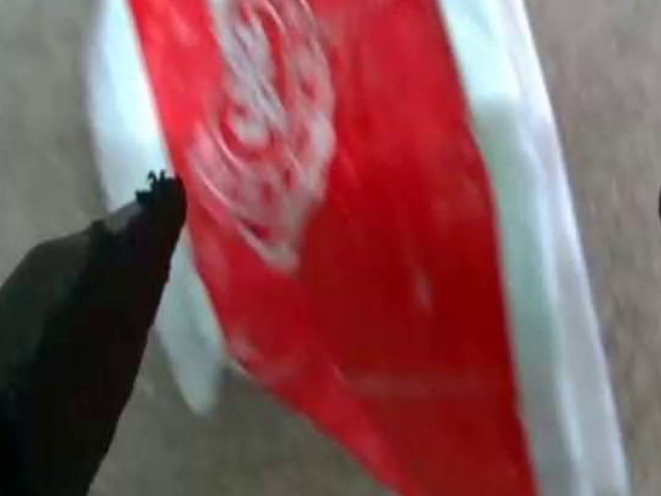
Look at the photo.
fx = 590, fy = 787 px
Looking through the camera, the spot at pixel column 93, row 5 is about 153 mm away.
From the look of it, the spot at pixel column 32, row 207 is 149 mm from the camera.
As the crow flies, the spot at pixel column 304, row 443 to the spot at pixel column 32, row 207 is 80 mm.
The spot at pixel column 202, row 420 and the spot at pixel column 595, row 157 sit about 123 mm from each other.
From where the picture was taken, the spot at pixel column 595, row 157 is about 167 mm away.
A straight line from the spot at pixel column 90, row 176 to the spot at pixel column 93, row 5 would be 33 mm long.
